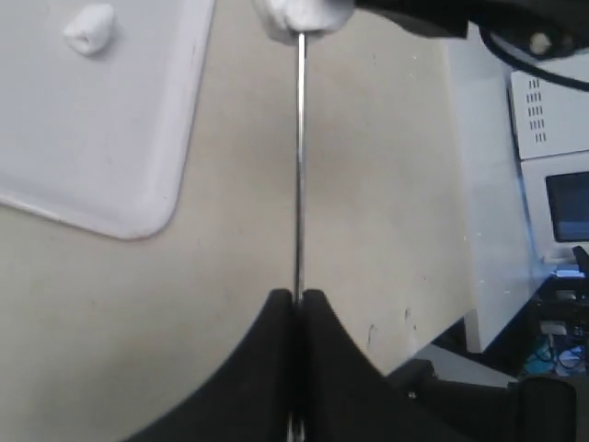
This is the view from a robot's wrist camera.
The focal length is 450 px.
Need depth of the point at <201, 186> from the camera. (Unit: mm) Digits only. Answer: 300
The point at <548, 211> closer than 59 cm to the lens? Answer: No.
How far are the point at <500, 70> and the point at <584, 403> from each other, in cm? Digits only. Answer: 124.2
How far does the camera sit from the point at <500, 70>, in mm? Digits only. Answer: 1435
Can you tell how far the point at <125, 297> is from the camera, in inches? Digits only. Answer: 9.5
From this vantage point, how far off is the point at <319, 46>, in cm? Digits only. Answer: 47.0
